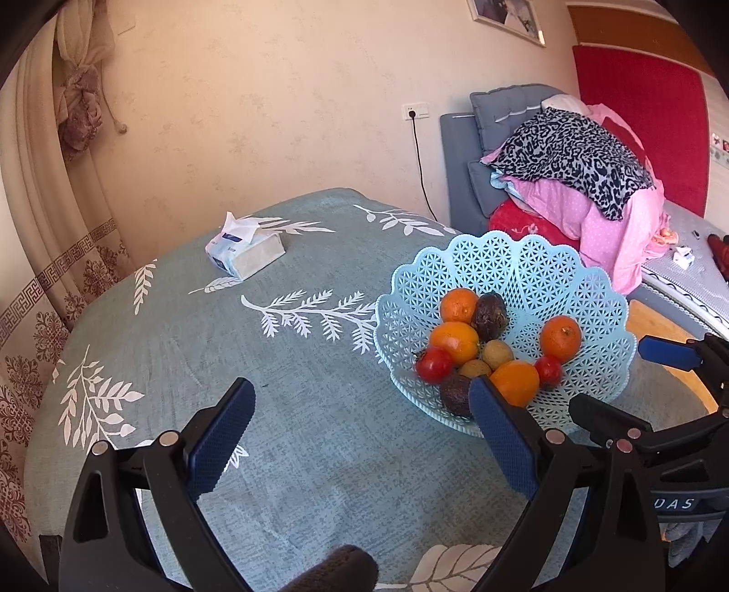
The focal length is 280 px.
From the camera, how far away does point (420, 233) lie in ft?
1.318

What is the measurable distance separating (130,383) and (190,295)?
0.180 m

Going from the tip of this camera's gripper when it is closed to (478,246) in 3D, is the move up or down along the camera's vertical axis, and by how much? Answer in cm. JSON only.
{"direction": "up", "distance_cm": 9.2}

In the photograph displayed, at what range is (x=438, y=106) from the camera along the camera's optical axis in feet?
4.162

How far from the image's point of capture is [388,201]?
1.422 metres

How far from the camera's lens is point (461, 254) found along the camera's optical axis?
273mm

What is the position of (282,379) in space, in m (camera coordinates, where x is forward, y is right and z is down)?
(0.247, -0.073, 0.073)

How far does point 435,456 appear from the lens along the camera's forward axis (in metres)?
0.164

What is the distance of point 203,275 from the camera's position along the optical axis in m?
0.440

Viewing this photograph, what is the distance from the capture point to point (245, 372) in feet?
0.852

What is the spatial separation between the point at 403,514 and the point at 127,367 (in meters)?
0.388

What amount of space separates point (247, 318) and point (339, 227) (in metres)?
0.243

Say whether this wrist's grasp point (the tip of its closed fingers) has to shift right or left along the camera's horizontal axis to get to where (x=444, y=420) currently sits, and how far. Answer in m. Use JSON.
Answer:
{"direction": "right", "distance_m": 0.045}

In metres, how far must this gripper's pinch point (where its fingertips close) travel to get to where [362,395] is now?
0.099

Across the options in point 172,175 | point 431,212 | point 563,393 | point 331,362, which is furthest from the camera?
point 431,212

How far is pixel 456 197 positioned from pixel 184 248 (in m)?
1.462

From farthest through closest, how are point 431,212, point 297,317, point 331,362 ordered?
point 431,212 > point 297,317 > point 331,362

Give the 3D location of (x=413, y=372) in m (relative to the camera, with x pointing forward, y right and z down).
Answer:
(0.195, 0.037, 0.052)

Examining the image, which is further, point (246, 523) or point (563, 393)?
point (563, 393)

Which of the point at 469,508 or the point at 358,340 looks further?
the point at 358,340

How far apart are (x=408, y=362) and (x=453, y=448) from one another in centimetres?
7.3

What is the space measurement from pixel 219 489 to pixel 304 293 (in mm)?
246

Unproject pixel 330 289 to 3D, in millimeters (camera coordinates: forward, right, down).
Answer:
(346, -38, -14)

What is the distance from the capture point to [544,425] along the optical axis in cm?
14.1

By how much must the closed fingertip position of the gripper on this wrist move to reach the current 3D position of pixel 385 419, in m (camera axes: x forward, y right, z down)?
(0.068, 0.018, 0.055)

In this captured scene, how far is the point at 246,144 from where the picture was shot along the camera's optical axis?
0.963 meters
